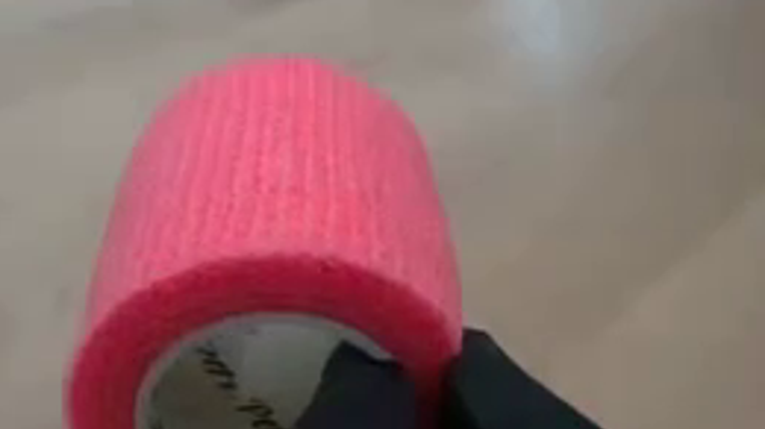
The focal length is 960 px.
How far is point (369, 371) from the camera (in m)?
0.092
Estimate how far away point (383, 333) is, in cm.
9.7
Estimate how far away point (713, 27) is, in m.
0.376
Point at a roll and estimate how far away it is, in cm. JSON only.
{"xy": [278, 260], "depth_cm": 9.3}
